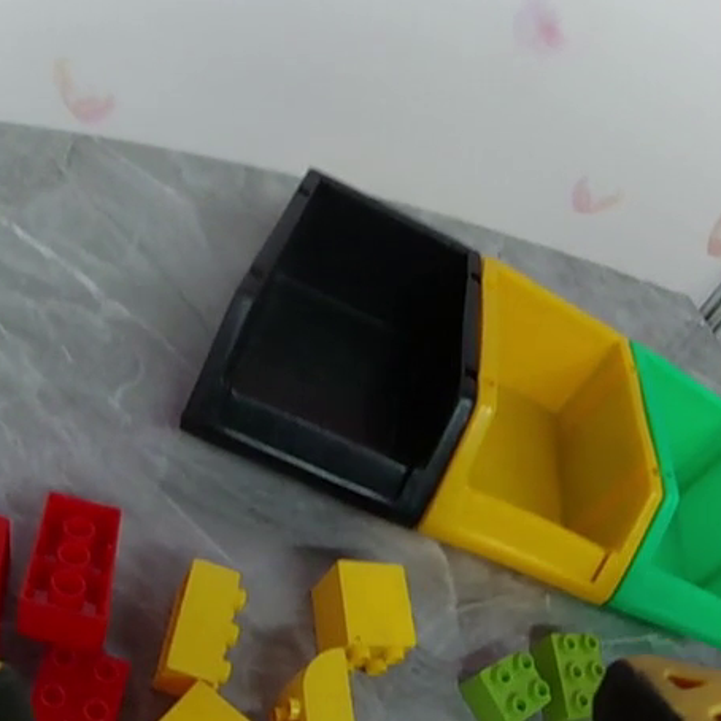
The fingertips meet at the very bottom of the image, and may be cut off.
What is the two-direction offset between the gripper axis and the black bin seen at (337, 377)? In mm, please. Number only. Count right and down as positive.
+12, +97
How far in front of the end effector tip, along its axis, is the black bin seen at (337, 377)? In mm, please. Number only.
293
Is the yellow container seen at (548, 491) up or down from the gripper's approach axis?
down
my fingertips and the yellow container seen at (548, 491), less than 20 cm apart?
nope
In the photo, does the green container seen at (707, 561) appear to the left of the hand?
nope
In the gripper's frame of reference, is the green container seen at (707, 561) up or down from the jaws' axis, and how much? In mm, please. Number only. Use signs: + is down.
+204
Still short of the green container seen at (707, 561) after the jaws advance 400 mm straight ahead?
nope
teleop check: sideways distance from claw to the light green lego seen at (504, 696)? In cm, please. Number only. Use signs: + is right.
+8.4
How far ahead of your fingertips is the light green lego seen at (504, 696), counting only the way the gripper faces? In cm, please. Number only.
11.4
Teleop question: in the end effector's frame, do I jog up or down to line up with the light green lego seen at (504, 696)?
down
